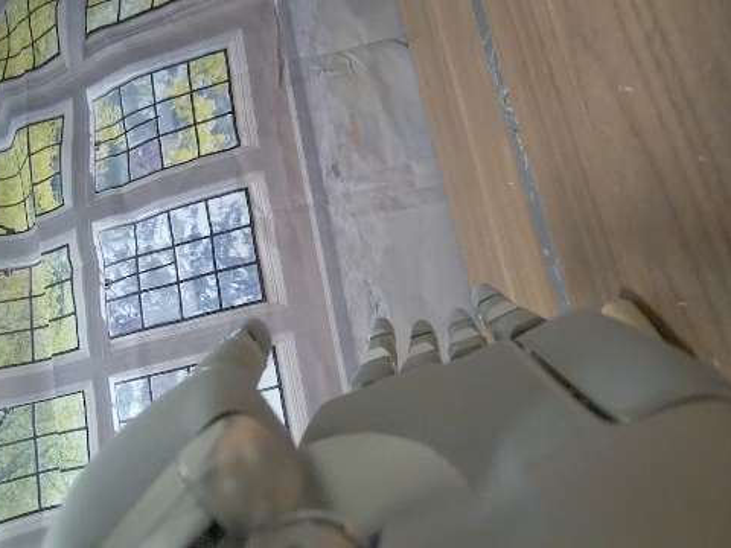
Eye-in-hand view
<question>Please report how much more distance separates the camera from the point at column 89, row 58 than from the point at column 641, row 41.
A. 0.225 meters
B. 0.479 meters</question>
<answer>B. 0.479 meters</answer>
